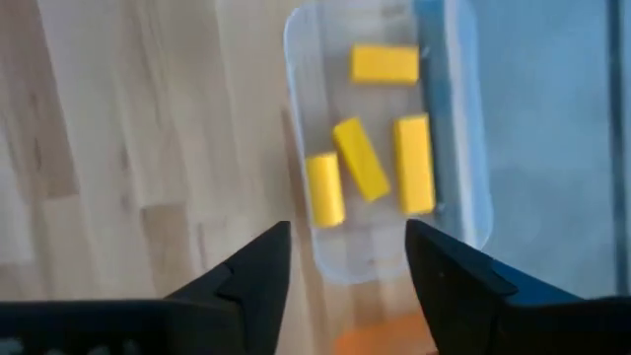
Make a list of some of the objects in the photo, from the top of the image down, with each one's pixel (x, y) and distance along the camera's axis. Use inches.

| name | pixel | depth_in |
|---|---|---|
| yellow block | [370, 63] | 11.1 |
| yellow block | [412, 137] | 11.6 |
| yellow block | [360, 157] | 11.4 |
| yellow block | [327, 204] | 10.8 |
| clear plastic container | [369, 246] | 12.6 |

